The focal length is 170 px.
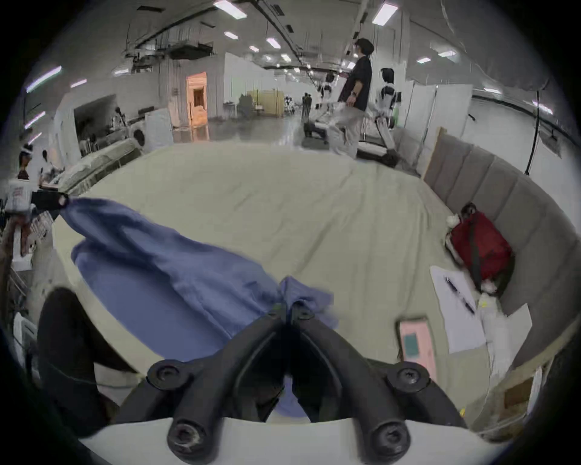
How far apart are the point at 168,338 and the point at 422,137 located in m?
3.775

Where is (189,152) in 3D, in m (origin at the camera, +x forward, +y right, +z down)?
(0.864, -0.624, -0.497)

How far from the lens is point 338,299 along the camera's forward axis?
0.268 metres

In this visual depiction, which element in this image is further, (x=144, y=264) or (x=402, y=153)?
(x=402, y=153)

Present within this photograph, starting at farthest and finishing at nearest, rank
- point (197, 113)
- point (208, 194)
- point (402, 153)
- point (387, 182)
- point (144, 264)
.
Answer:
point (197, 113) > point (402, 153) > point (387, 182) > point (208, 194) > point (144, 264)

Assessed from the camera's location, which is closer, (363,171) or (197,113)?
(363,171)

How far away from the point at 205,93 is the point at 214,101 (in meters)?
0.626

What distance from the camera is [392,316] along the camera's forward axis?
242 millimetres

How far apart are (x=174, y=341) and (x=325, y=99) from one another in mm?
3990

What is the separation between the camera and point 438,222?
1.583ft

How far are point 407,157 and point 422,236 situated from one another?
347.3 centimetres

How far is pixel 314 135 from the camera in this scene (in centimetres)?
329.9

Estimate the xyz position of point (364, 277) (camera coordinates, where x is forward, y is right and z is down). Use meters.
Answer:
(0.305, 0.143, 0.086)

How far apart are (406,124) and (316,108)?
2.057 meters

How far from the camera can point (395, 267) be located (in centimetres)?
32.5

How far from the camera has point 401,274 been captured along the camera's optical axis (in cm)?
31.0

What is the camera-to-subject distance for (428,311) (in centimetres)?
24.2

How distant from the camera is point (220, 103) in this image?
5.139 metres

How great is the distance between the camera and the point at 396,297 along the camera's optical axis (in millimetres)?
270

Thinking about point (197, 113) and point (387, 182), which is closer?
point (387, 182)

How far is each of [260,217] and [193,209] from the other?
0.197 meters

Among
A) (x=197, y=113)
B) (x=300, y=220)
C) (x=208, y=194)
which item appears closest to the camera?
(x=300, y=220)

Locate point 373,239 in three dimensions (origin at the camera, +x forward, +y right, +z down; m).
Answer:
(0.389, 0.203, 0.015)
